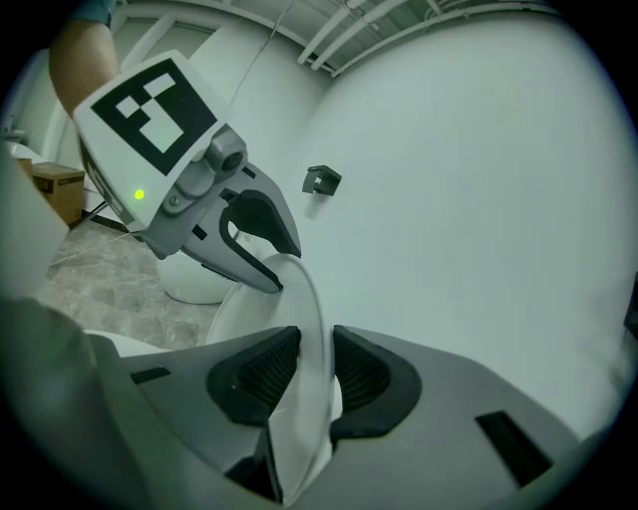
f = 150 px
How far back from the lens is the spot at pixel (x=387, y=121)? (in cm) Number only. 47.9
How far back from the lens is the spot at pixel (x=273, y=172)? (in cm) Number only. 142.6
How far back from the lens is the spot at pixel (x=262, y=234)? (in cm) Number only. 18.4
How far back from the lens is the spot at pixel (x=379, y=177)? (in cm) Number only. 46.9
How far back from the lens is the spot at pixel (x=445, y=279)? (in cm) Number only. 25.9
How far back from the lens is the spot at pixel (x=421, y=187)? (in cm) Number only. 34.3
